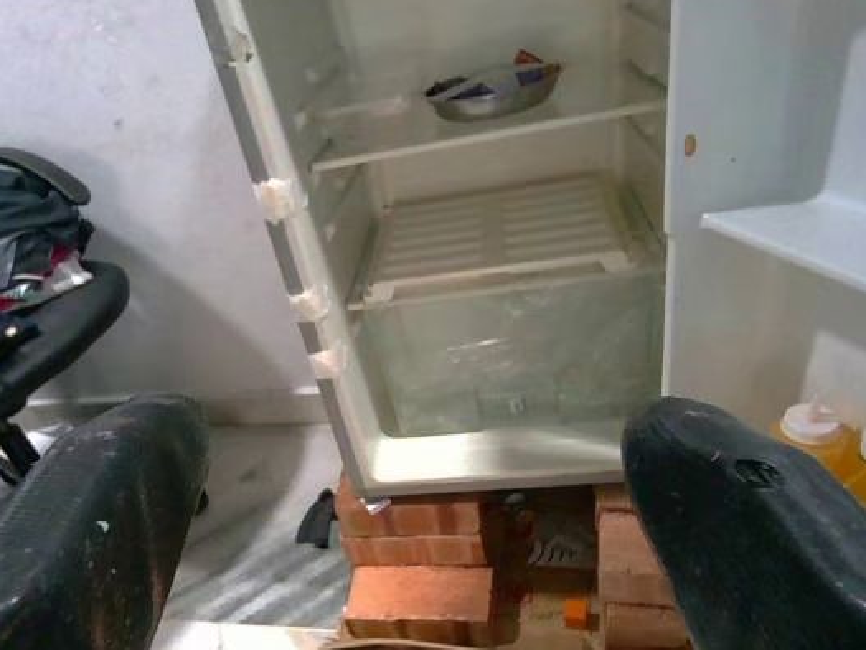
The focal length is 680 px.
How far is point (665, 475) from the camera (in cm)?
8.7
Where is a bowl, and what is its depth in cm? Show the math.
Pixel: (490, 94)
Edges: (434, 109), (558, 74)
Apparent size = √((558 - 434)² + (109 - 74)²) = 129 px
Real size ≈ 13.8 cm
Depth = focal length · real size / apparent size = 680 · 13.8 / 129 = 72.7 cm
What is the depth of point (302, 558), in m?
1.129
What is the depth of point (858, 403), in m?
0.493
